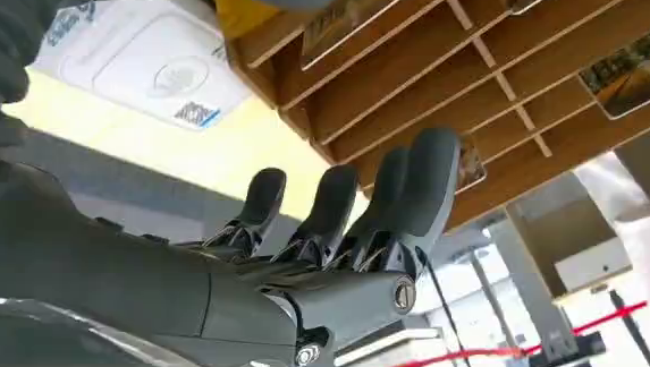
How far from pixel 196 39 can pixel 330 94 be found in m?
0.078

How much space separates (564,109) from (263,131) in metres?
0.232

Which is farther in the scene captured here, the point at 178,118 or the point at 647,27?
the point at 178,118

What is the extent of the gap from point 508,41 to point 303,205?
0.339 meters

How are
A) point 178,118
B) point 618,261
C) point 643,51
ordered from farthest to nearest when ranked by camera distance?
point 618,261
point 178,118
point 643,51

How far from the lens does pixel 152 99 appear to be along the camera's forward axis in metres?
0.297

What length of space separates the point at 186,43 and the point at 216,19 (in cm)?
2.1

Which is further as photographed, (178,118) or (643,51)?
(178,118)

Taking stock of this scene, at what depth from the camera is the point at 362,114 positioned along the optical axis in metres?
0.260

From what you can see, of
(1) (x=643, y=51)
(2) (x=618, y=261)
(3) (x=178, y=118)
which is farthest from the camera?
(2) (x=618, y=261)

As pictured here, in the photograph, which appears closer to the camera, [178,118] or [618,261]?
[178,118]

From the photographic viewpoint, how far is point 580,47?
0.240 meters

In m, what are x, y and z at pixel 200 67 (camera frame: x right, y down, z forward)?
(-0.072, -0.067, 0.286)

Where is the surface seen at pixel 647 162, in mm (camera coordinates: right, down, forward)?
(245, -16, 357)

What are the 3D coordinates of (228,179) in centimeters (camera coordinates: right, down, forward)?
(-8.7, -0.4, 45.2)

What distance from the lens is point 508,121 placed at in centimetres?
27.4

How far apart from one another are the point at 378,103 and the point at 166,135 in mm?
184

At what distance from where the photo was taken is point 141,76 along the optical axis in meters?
0.279

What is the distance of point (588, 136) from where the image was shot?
0.897ft

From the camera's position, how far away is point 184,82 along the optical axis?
0.292 meters

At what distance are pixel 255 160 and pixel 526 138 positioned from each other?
0.243 meters

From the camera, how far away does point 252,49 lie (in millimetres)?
238

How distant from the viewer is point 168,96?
299 millimetres
